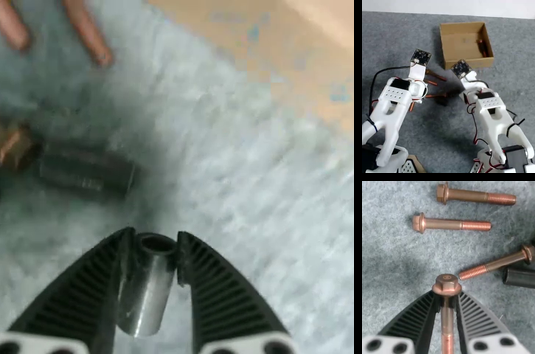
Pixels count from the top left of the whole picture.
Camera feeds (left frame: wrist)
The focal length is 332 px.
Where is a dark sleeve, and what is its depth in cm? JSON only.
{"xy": [147, 283], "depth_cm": 11.8}
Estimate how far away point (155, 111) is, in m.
0.149
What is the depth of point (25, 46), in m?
0.135
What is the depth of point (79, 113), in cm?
14.2
